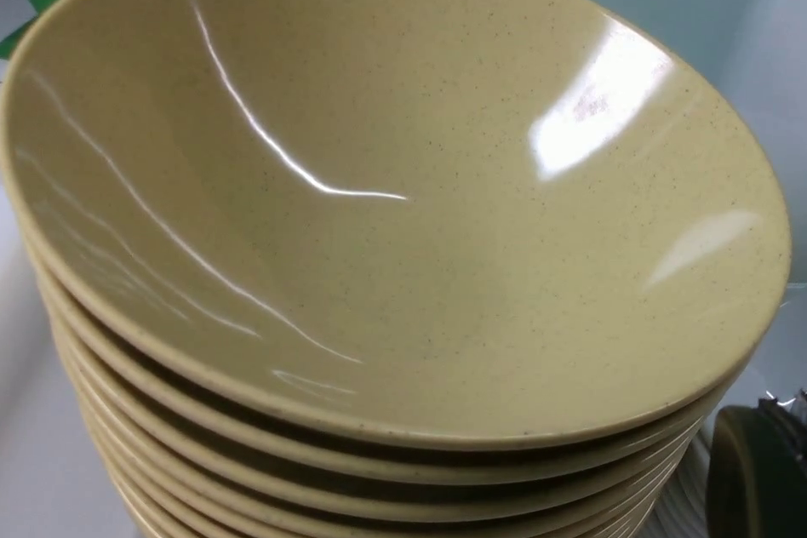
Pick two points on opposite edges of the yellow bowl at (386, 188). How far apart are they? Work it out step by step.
Actual size ≈ 20.8 cm
Opposite edges: (13, 201), (782, 201)
Size in pixels = 782 - 13 = 769 px
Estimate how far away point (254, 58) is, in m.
0.278
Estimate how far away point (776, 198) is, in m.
0.241
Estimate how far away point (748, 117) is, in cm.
55.6
